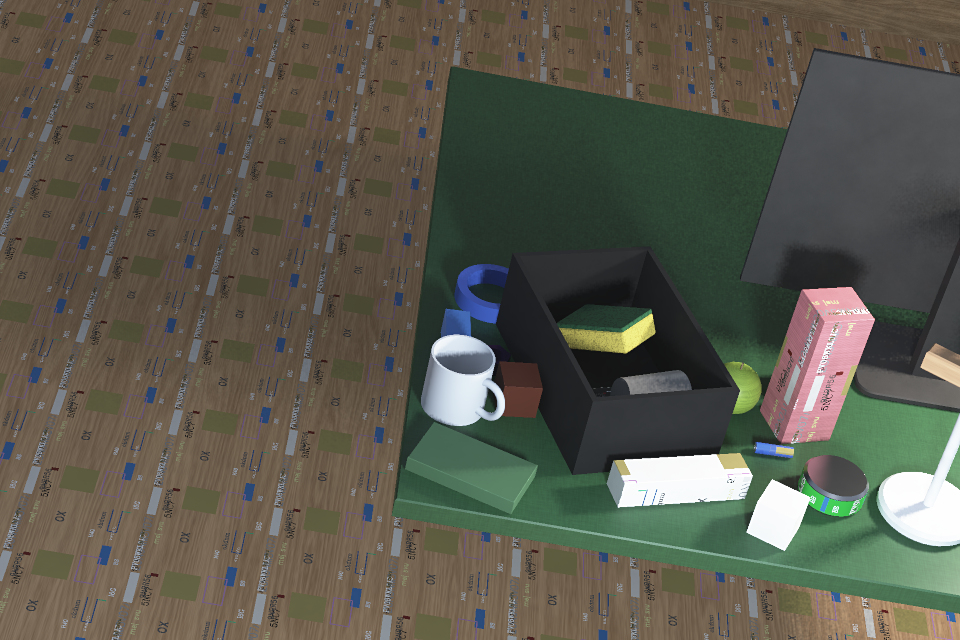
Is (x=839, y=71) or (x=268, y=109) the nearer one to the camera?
(x=839, y=71)

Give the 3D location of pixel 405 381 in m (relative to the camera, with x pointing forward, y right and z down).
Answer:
(3.828, -0.139, 0.115)

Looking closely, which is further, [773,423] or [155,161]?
[155,161]

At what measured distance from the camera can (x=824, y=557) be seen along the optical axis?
2.502m

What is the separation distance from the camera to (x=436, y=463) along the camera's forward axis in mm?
2477

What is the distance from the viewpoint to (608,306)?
269.7 cm

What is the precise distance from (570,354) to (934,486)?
489mm

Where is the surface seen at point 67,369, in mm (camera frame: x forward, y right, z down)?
(3680, -742, 89)

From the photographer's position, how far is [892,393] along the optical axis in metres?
2.777

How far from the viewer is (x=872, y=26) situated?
530.3 cm

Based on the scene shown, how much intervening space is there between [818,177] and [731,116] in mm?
2193

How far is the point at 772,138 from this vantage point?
327.6cm

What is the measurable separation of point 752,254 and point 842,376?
0.225 metres

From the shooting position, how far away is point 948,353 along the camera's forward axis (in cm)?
229.6

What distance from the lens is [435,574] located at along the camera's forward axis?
3.439 meters

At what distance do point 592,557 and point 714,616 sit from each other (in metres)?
0.233

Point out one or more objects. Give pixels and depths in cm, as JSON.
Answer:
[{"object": "box", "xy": [471, 467], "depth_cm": 248.3}]

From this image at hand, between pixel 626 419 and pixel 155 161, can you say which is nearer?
pixel 626 419
